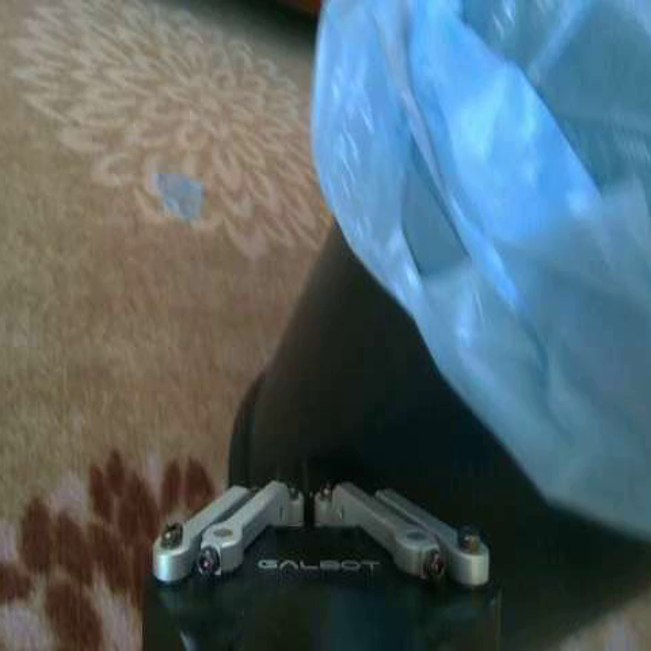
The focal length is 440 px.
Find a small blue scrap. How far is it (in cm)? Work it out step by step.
Position in the image: (182, 193)
Edge pixels: (160, 196), (202, 199)
Size in the image = sqrt((202 - 160)^2 + (199 - 196)^2) = 42 px
Real size ≈ 4.3 cm
Depth = focal length * real size / size in the image = 440 * 4.3 / 42 = 45.0 cm
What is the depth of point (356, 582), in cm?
11.6
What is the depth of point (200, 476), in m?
0.30
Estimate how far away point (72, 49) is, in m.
0.51
